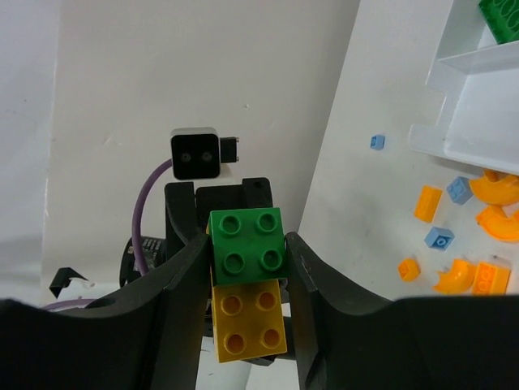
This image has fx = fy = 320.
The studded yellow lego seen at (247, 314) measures 3.0 cm across.
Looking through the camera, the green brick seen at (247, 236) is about 13.9 cm away.
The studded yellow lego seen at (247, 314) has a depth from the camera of 13.8 cm.
